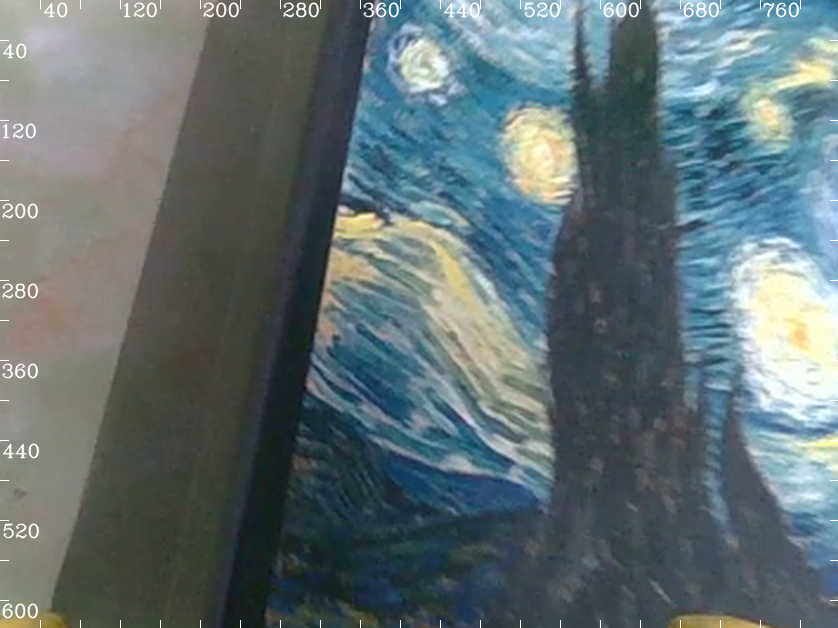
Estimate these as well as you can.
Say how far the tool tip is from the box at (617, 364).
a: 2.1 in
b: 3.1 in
a
